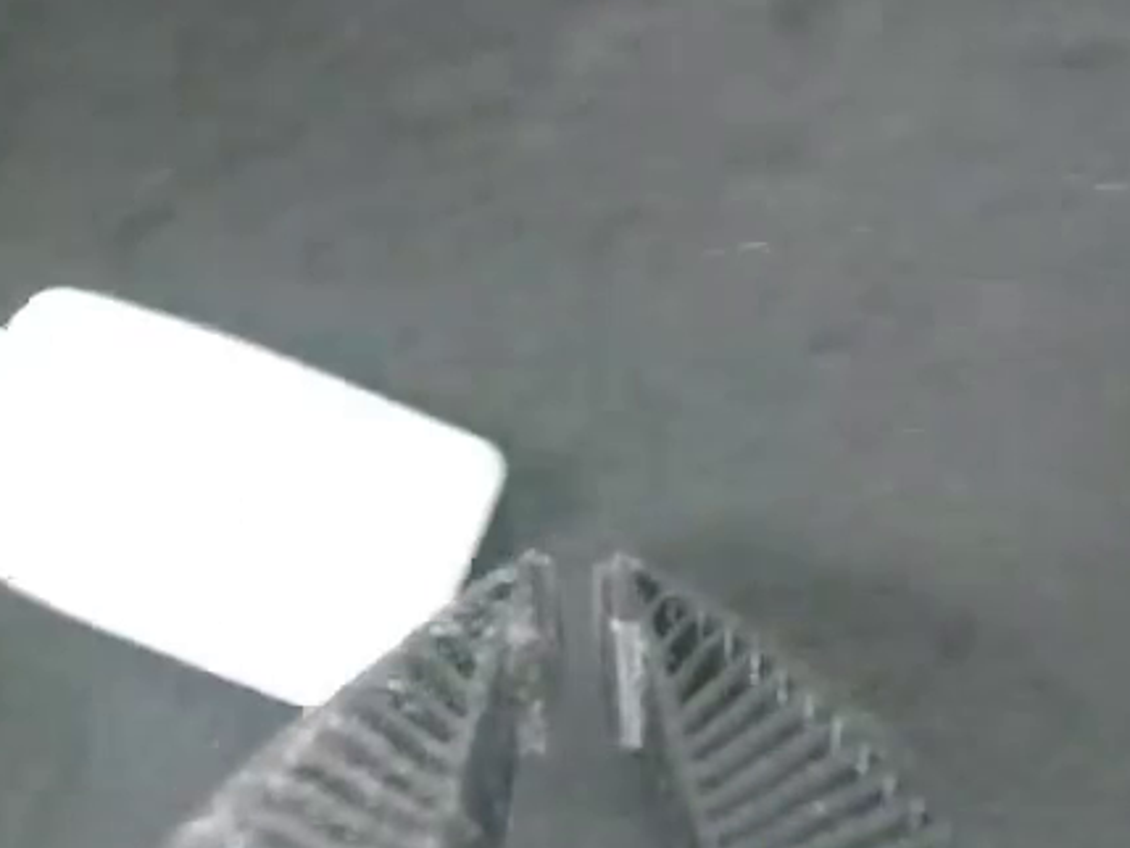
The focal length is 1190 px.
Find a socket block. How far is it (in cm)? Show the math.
Location: (209, 493)
Edges: (86, 624), (204, 328)
Size in pixels = √((204 − 86)² + (624 − 328)²) = 319 px
Real size ≈ 3.4 cm
Depth = focal length × real size / size in pixels = 1190 × 3.4 / 319 = 12.7 cm
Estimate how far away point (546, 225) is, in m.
0.139
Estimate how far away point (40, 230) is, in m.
0.134
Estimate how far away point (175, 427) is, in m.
0.126
